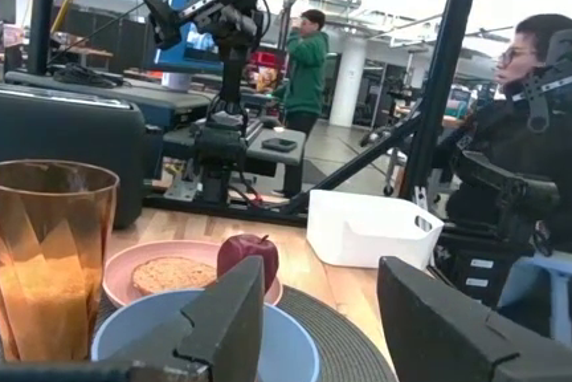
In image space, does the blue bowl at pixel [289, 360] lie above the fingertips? No.
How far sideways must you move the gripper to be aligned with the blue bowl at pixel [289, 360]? 6mm left.
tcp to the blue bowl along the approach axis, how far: 169mm.
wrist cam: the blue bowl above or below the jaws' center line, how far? 171mm down.
